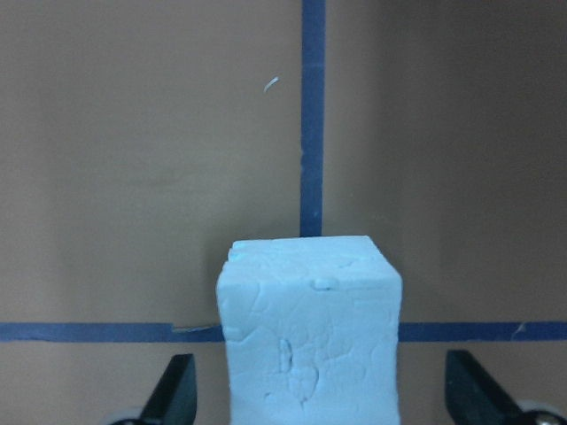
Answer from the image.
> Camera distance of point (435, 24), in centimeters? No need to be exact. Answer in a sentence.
Point (435, 24) lies at roughly 17 cm from the camera.
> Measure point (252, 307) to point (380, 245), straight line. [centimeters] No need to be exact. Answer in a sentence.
The actual distance between point (252, 307) and point (380, 245) is close to 8 cm.
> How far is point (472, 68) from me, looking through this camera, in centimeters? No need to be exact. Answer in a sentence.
Seen from the camera, point (472, 68) lies at a depth of 17 cm.
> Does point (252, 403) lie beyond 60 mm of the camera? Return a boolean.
true
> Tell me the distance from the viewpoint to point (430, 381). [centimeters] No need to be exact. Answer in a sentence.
The camera is separated from point (430, 381) by 20 cm.
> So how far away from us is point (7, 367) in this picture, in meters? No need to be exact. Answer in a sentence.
Point (7, 367) has a depth from the camera of 0.20 m.
